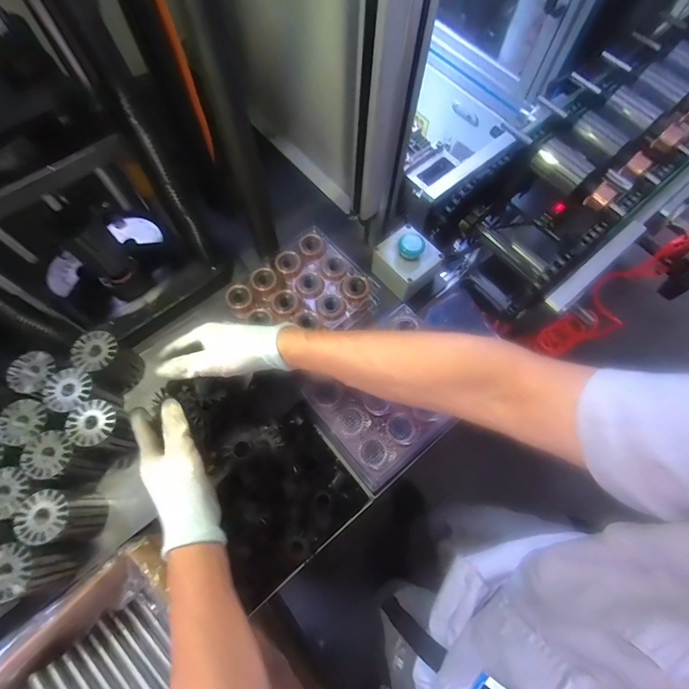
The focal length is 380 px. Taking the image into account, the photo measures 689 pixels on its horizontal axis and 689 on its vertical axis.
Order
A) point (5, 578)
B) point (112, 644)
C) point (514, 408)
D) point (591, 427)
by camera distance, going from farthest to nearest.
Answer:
point (112, 644) → point (5, 578) → point (514, 408) → point (591, 427)

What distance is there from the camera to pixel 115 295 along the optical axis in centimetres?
55.2

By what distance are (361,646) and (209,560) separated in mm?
717

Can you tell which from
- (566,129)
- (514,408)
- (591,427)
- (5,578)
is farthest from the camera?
(566,129)

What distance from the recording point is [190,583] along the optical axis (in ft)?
1.049

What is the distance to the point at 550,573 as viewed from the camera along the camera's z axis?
320 millimetres

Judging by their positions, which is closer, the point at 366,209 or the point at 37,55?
the point at 37,55

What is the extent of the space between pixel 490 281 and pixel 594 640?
124.9cm

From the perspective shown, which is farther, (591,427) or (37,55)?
(37,55)

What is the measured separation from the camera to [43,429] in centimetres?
44.2

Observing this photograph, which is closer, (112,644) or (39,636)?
(39,636)

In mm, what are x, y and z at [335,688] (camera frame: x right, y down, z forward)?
(-18, 706, 785)

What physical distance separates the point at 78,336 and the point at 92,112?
27.3cm

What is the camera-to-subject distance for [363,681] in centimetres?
80.9

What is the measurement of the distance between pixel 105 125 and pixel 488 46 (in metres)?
0.983

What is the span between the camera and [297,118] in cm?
62.7

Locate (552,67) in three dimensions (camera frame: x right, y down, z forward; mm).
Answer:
(410, -546, 755)

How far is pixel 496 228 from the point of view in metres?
0.867

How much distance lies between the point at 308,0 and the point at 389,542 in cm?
117.1

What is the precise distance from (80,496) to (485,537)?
59.4cm

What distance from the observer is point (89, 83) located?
347 mm

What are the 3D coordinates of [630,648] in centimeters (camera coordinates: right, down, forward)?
(15.7, 16.7, 21.0)

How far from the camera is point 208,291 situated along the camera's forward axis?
23.82 inches
